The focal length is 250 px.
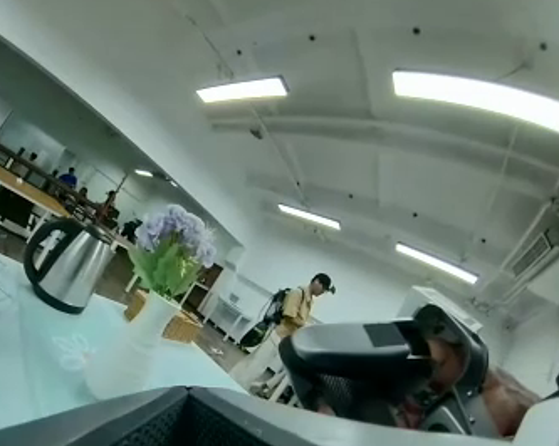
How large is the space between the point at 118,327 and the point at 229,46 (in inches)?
140.11

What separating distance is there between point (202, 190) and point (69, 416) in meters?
5.132

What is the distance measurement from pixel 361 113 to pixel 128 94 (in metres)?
3.183

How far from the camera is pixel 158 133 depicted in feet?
12.560

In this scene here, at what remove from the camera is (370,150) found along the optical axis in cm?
354.9

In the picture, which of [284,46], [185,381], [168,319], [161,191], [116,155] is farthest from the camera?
[161,191]

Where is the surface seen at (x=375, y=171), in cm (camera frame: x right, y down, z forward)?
(138.5, -73.8, 386.6)

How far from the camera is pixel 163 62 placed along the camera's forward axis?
3321mm

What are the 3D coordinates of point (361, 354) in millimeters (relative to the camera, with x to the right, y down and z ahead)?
(51, 72, 139)

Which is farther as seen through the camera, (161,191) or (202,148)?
(161,191)

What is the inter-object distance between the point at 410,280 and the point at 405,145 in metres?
2.928

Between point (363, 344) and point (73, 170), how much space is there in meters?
5.172

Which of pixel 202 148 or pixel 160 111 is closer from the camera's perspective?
pixel 160 111

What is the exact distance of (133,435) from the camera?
5.0cm

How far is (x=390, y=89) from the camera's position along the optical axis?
8.962ft

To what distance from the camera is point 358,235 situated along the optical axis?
17.637ft

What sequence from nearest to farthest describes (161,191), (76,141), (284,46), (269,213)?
1. (284,46)
2. (76,141)
3. (161,191)
4. (269,213)

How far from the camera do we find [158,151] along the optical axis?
3.925 m

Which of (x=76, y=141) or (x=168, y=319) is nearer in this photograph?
(x=168, y=319)

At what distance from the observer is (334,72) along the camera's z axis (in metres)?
2.877

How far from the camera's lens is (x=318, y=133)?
3591 millimetres

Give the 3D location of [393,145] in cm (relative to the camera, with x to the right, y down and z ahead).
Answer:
(135.4, -91.0, 309.9)

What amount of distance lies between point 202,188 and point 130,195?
1600mm
